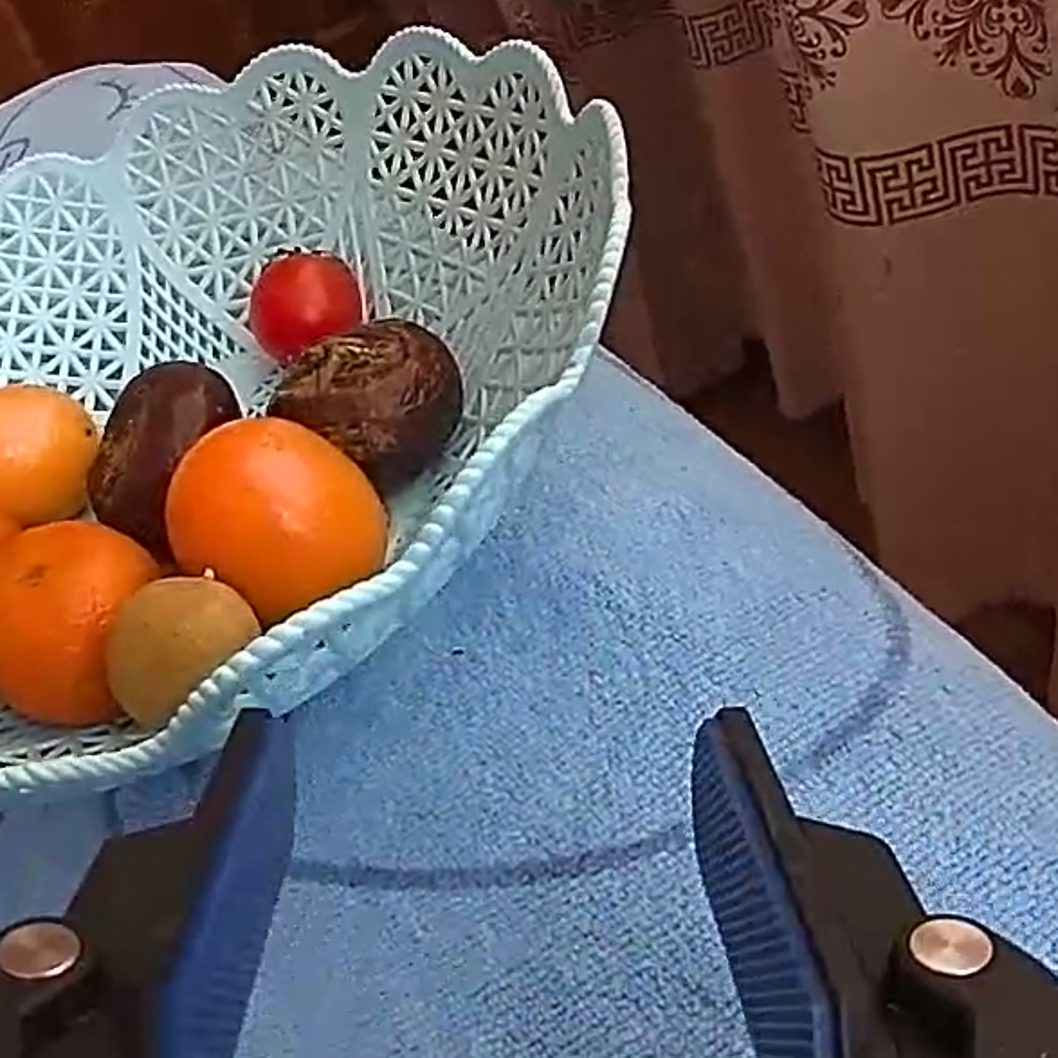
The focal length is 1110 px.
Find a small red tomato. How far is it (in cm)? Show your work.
Pixel: (300, 301)
Opposite edges: (248, 325), (351, 273)
Size in the image = √((351 - 248)² + (325 - 273)²) = 115 px
True size ≈ 2.7 cm
Distance from the camera = focal length · true size / size in the image = 1110 · 2.7 / 115 = 26.1 cm
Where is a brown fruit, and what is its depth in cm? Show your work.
Pixel: (381, 392)
Opposite edges: (312, 346), (450, 438)
Size in the image = √((450 - 312)² + (438 - 346)²) = 166 px
True size ≈ 3.3 cm
Distance from the camera = focal length · true size / size in the image = 1110 · 3.3 / 166 = 22.1 cm
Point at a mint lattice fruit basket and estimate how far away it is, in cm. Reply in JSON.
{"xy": [451, 172], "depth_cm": 25.5}
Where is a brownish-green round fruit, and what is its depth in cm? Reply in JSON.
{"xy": [181, 628], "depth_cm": 16.9}
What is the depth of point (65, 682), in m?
0.180
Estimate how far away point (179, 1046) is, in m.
0.071
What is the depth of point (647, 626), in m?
0.177
